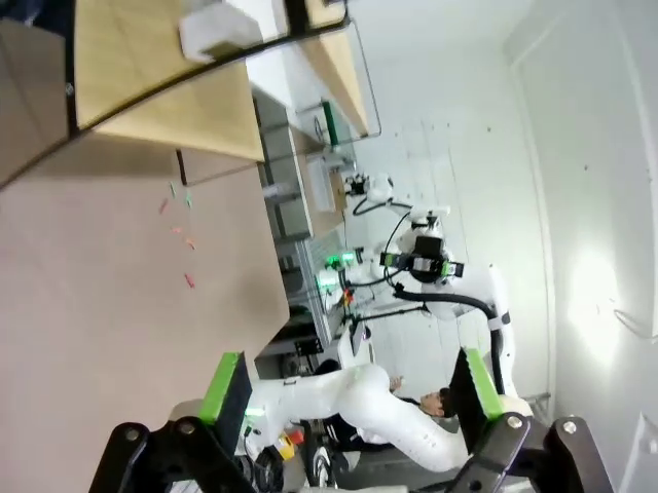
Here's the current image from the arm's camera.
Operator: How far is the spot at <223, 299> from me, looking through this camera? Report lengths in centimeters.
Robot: 72.6cm
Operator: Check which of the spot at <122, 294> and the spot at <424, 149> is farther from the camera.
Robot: The spot at <424, 149>
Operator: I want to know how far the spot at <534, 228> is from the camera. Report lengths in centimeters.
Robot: 333.7cm
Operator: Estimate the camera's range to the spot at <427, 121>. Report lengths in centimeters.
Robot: 347.3cm
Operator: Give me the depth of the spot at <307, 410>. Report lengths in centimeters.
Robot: 88.1cm
